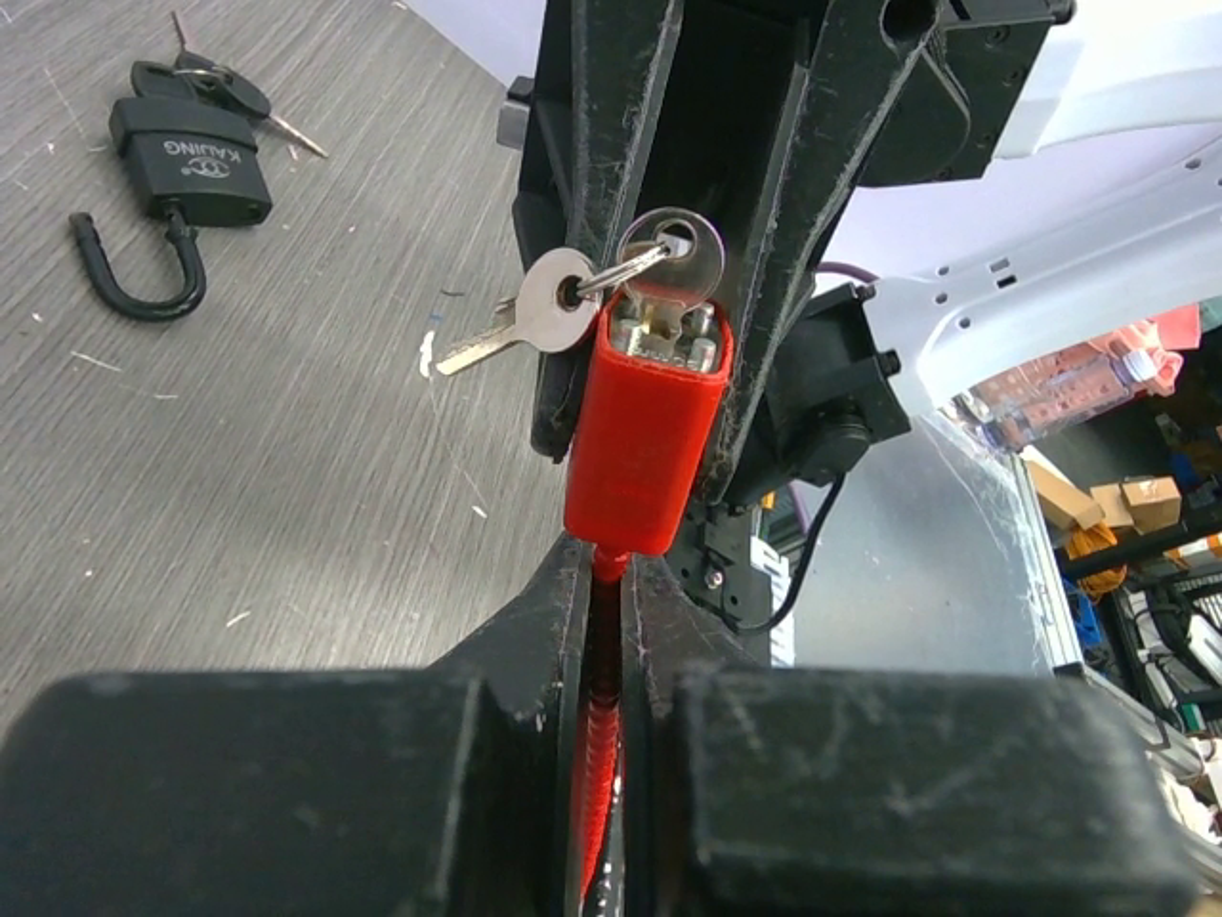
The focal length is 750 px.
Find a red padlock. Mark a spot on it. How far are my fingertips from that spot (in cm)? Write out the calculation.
Where the fingertips would meet: at (600, 547), depth ≈ 14.9 cm
Red padlock: at (646, 409), depth ≈ 9.7 cm
Forward = object depth - fingertip depth = 9.7 - 14.9 = -5.2 cm
Right of the fingertips ≈ 0.7 cm
Down from the fingertips ≈ -2.4 cm
Straight-line distance = √(forward² + right² + down²) = √((-5.2)² + 0.7² + (-2.4)²) = 5.8 cm
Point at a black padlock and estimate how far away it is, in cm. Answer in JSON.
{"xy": [188, 151], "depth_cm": 32.5}
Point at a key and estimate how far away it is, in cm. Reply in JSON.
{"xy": [545, 316], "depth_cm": 10.9}
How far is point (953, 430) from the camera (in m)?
0.834
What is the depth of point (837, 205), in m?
0.120
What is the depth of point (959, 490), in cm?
77.2
